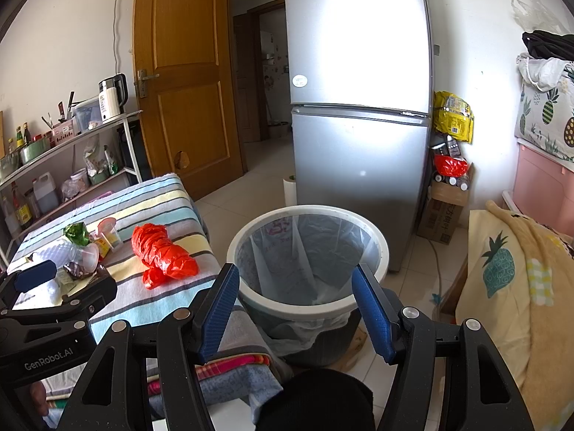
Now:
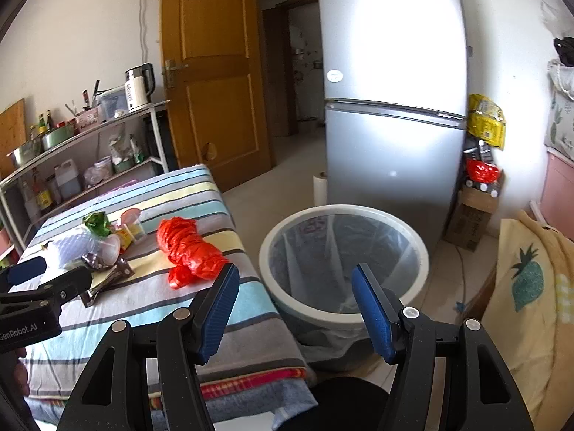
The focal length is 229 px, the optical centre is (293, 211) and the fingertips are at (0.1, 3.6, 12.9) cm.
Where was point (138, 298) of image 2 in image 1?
[117, 300]
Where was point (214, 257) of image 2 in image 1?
[181, 258]
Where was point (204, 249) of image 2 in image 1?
[173, 251]
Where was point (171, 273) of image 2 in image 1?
[145, 275]
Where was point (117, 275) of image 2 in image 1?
[97, 280]
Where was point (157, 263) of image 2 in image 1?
[133, 267]
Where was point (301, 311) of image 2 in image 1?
[269, 306]
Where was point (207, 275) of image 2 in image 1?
[176, 274]
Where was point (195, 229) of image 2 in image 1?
[165, 234]
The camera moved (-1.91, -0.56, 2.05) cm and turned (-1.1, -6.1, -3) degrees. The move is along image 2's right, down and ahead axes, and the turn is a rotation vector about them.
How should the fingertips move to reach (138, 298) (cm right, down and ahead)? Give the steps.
In image 1: (117, 300)
Lens distortion: too large to triangulate
Estimated depth ≈ 19.6 cm
Right of the camera ≈ -17.1 cm
Down from the camera ≈ 9.6 cm
Offset = (right, down, depth) - fingertips = (-17.1, 9.6, 19.6) - (0.1, 3.6, 12.9) = (-17.2, 6.0, 6.7) cm
Would the fingertips close on that exact spot? no
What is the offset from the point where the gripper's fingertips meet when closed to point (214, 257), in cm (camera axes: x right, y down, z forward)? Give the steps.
In image 1: (181, 258)
Lens distortion: too large to triangulate
Estimated depth ≈ 20.5 cm
Right of the camera ≈ -7.6 cm
Down from the camera ≈ 4.4 cm
Offset = (right, down, depth) - fingertips = (-7.6, 4.4, 20.5) - (0.1, 3.6, 12.9) = (-7.7, 0.8, 7.6) cm
Would the fingertips close on that exact spot? no
